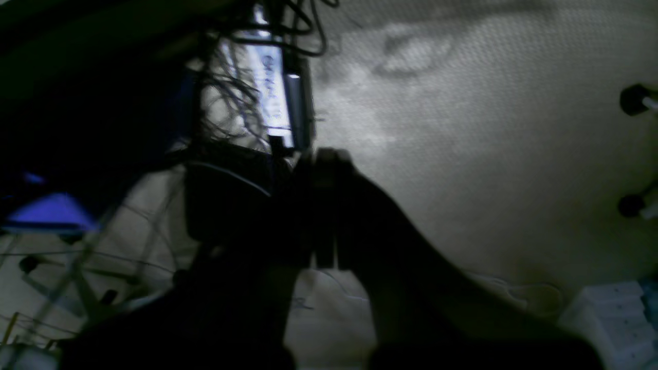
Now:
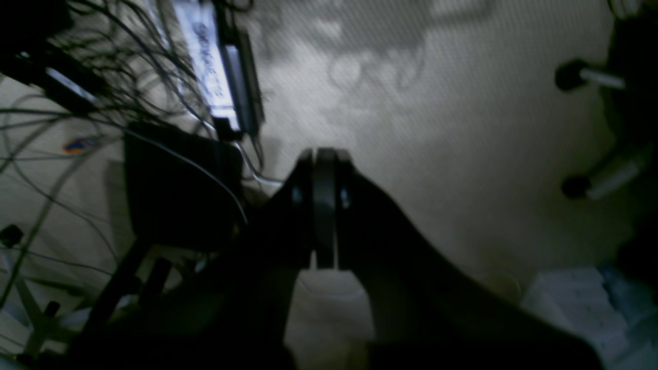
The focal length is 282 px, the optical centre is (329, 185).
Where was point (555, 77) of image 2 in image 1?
[620, 101]
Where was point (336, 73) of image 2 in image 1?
[390, 95]
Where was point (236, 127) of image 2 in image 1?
[290, 145]
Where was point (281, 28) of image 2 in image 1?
[340, 54]
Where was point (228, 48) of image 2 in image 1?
[290, 76]
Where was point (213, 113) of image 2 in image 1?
[269, 132]
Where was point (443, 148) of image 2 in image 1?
[493, 166]
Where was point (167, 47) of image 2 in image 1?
[234, 74]
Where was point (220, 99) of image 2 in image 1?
[278, 120]
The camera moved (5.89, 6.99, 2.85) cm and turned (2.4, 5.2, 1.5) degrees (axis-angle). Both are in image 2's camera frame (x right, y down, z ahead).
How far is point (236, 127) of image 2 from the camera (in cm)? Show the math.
In image 1: (290, 145)
Lens distortion: small
Corrected for the turn = (290, 145) rotated by (-2.4, -5.2, -1.5) degrees = (263, 158)
Shift in y = 158 - 127 = 31 px
Pixels from centre = 158 - 185 = -27 px
Depth = (focal length × move down - pixels from centre × move ahead) / shift = (282 × 6.99 - (-27) × 2.85) / 31 = (1971.18 - (-76.95)) / 31 = 2048.13 / 31 = 66.1 cm
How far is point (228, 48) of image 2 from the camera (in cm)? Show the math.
In image 1: (290, 76)
Lens distortion: small
Corrected for the turn = (290, 76) rotated by (-2.4, -5.2, -1.5) degrees = (262, 89)
Shift in y = 89 - 48 = 41 px
Pixels from centre = 89 - 185 = -96 px
Depth = (focal length × move down - pixels from centre × move ahead) / shift = (282 × 6.99 - (-96) × 2.85) / 41 = (1971.18 - (-273.6)) / 41 = 2244.78 / 41 = 54.8 cm
